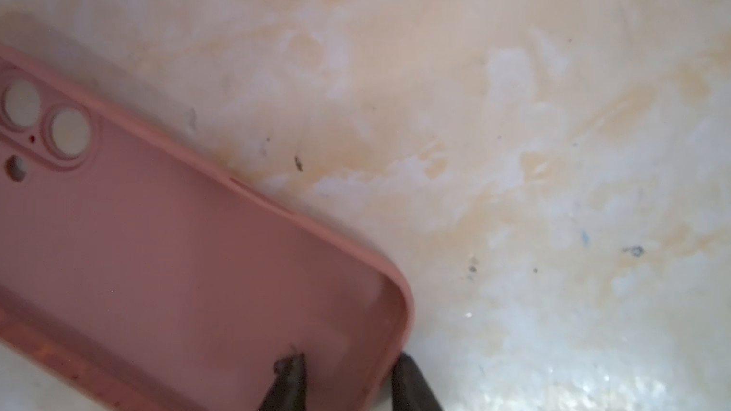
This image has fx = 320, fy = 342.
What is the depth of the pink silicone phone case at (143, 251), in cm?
9.2
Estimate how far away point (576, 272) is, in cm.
9.4
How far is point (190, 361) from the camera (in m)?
0.098
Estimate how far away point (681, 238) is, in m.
0.092
